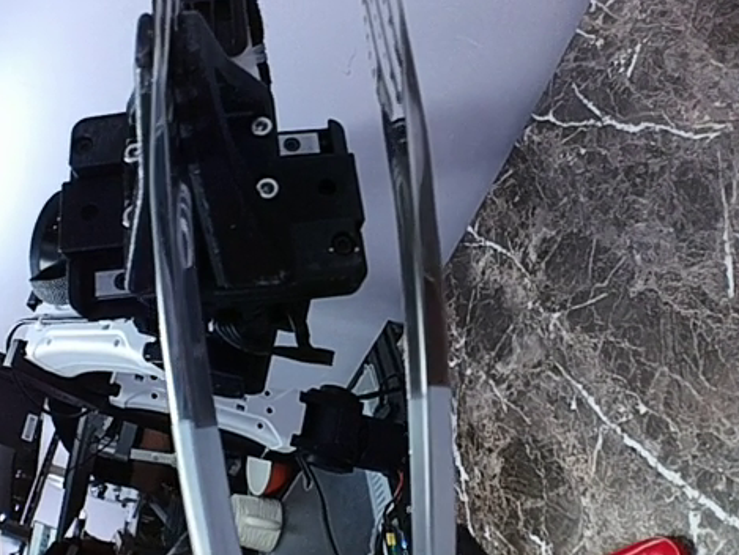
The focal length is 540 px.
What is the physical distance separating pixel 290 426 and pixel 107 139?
415 millimetres

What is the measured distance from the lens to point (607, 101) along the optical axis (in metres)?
0.488

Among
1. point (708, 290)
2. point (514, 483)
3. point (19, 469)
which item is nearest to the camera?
point (708, 290)

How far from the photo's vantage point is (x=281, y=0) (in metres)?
0.550

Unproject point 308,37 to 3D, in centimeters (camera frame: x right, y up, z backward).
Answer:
(-6.7, 27.6, -57.6)

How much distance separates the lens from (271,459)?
86.4 centimetres

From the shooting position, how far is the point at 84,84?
547 millimetres

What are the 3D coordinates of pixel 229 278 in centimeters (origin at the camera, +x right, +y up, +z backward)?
(-3.9, 0.0, -14.8)

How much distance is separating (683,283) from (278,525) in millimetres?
770

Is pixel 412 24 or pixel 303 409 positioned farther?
pixel 412 24

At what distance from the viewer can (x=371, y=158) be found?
0.657m

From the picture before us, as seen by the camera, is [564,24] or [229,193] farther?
[564,24]

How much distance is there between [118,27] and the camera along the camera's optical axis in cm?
52.5

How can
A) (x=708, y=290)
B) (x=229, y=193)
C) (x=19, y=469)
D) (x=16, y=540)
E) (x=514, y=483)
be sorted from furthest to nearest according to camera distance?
1. (x=19, y=469)
2. (x=16, y=540)
3. (x=514, y=483)
4. (x=708, y=290)
5. (x=229, y=193)

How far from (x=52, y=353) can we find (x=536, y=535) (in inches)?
16.69

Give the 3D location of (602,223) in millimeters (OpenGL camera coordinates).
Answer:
(209, 48, -453)

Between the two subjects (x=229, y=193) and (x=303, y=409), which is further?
(x=303, y=409)

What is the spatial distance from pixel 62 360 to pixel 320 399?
0.262 meters

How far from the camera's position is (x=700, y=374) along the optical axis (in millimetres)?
314

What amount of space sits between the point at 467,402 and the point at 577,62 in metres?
0.396

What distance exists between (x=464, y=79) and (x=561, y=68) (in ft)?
0.396

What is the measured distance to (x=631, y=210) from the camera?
1.391 feet

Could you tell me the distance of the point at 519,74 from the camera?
2.065 feet
